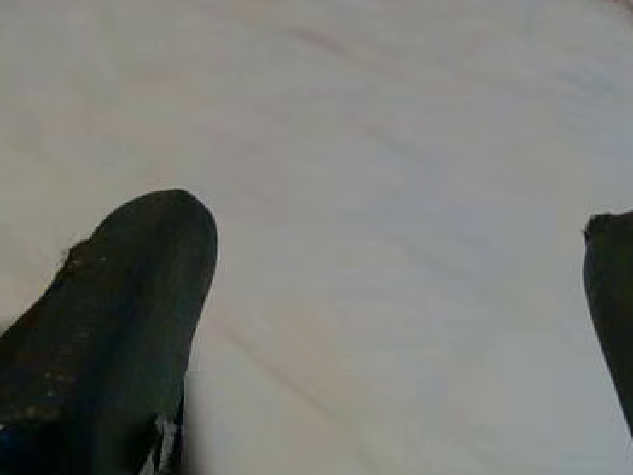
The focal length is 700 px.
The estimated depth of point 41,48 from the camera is 597 mm.
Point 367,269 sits 376 mm from the camera.
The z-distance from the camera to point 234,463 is 295 mm.
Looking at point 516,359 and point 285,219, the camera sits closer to point 516,359.
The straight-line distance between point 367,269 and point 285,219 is 63 mm.
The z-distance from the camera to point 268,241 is 397 mm.
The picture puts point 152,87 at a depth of 537 mm.
